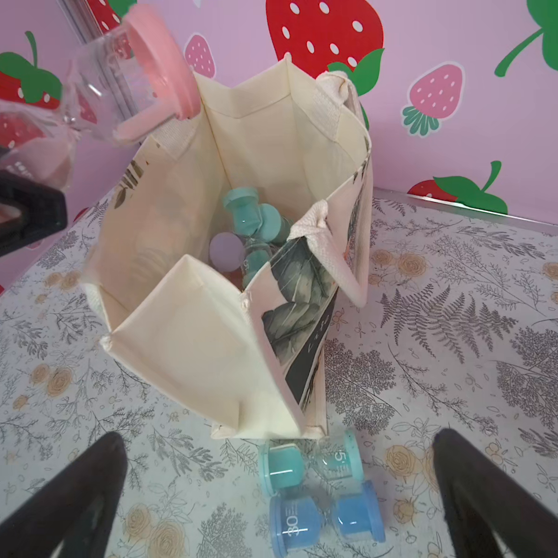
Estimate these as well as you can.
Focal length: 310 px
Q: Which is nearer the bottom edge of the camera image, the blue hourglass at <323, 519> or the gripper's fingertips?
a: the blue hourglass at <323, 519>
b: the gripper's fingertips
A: a
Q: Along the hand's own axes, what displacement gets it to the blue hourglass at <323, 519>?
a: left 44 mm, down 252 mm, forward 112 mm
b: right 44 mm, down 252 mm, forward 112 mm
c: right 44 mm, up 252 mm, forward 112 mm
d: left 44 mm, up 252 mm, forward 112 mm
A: b
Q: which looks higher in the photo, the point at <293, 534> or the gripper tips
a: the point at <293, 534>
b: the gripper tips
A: b
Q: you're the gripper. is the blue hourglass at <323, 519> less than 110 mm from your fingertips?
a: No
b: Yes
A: a
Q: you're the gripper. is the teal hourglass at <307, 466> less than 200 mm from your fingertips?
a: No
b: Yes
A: a
